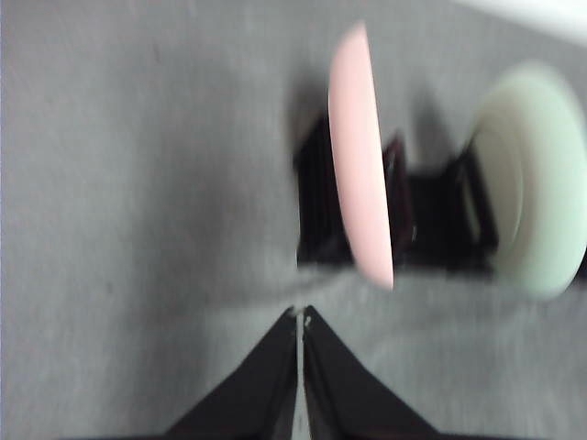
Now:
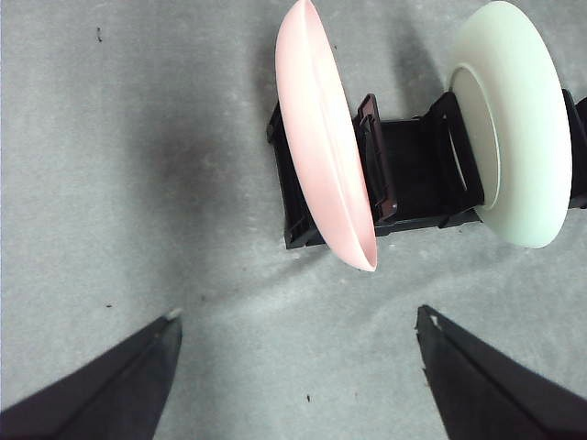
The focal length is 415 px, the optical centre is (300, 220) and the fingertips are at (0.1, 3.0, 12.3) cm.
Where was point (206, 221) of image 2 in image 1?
[223, 228]
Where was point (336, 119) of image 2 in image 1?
[376, 141]
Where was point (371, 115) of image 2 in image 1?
[396, 156]
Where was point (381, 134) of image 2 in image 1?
[403, 173]
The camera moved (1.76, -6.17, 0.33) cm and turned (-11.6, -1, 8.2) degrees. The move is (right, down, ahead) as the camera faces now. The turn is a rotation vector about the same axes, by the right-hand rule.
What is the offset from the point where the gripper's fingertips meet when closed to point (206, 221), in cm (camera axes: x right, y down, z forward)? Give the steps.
Match in image 1: (223, 228)
Lens distortion: small
Without the rotation = (223, 228) rotated by (11.6, 1, -8.2) degrees = (225, 154)
Parallax in y = 154 - 221 = -67 px
Pixels from centre = 154 - 220 = -66 px
Depth = (focal length * move down - pixels from centre * move ahead) / parallax = (415 * (-6.17) - (-66) * 0.33) / (-67) = (-2560.55 - (-21.78)) / (-67) = -2538.77 / (-67) = 37.9 cm
Right of the camera = (x - centre x) * depth / focal length = (206 - 300) * 37.9 / 415 = -8.6 cm
Down from the camera = (y - centre y) * depth / focal length = (221 - 220) * 37.9 / 415 = 0.1 cm
Offset = (right, down, depth) - fingertips = (-8.6, 0.1, 37.9) - (0.1, 3.0, 12.3) = (-8.7, -2.9, 25.6) cm
If I closed now, would that point be between the fingertips? no
